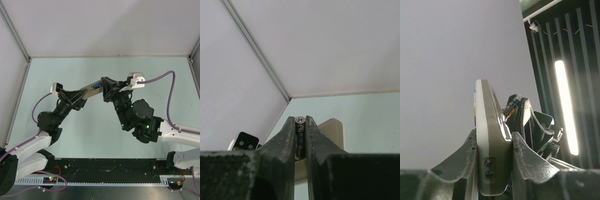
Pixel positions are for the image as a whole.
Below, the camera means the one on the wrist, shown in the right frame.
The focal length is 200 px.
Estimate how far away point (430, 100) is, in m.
0.784
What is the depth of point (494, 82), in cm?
90.7
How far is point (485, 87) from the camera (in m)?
0.158
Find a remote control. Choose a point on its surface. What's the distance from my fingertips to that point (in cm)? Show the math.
Where the fingertips would meet: pixel (497, 136), depth ≈ 14.9 cm
Remote control: pixel (491, 139), depth ≈ 11.0 cm
Forward = object depth - fingertip depth = 11.0 - 14.9 = -3.9 cm
Right of the fingertips ≈ -0.3 cm
Down from the fingertips ≈ -0.3 cm
Total distance = √(forward² + right² + down²) = √((-3.9)² + (-0.3)² + (-0.3)²) = 3.9 cm
